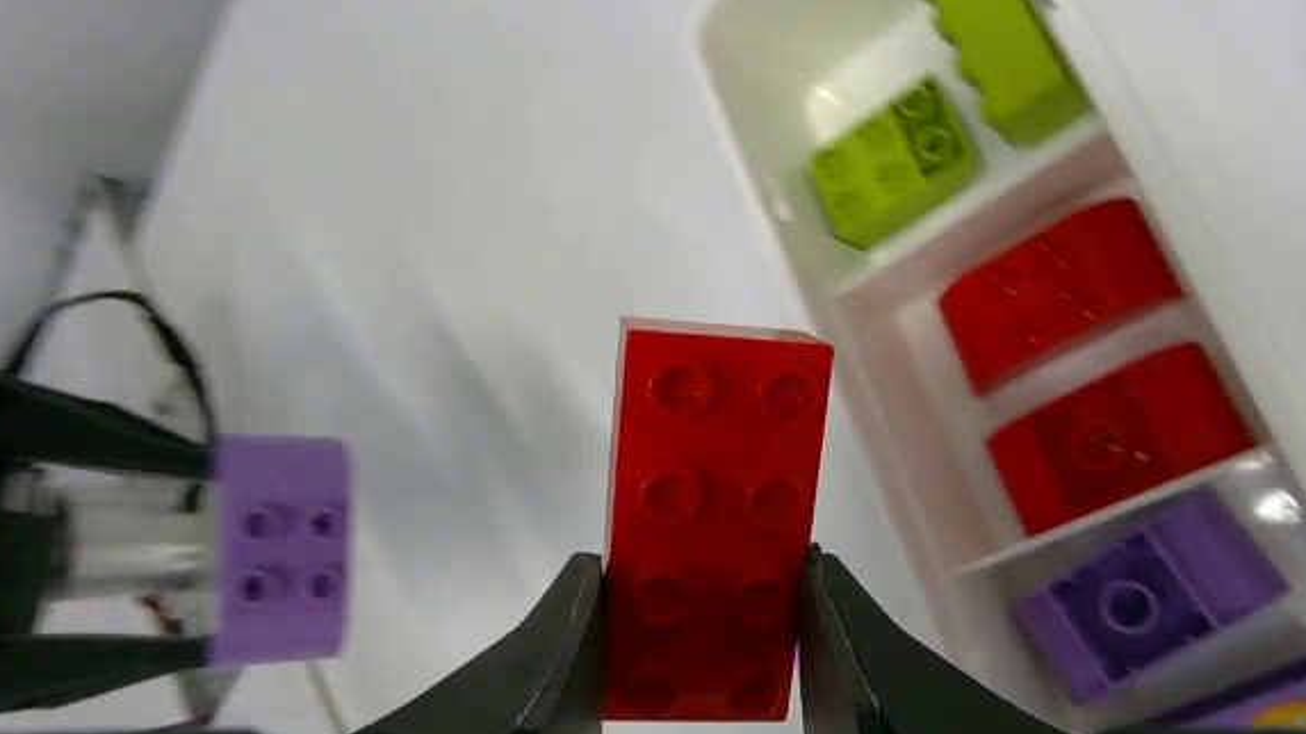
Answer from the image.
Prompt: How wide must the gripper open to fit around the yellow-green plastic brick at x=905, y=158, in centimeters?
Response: Somewhere near 4.7 centimeters.

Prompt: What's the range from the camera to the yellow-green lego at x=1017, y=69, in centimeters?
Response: Estimated at 24.1 centimeters.

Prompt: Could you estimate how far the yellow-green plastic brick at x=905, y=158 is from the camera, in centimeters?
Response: Approximately 27.3 centimeters.

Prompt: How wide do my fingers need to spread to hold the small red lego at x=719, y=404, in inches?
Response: Something like 1.2 inches.

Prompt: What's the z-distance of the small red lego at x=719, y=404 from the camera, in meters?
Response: The camera is 0.130 meters from the small red lego at x=719, y=404.

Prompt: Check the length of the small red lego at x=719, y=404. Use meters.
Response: Best guess, 0.060 meters.

